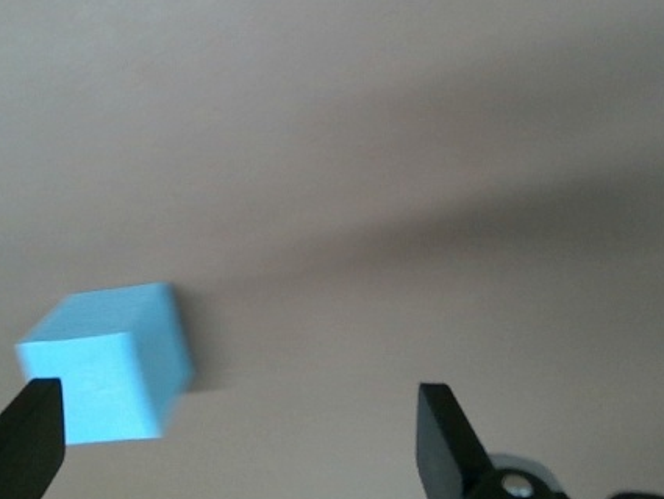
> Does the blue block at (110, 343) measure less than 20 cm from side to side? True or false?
true
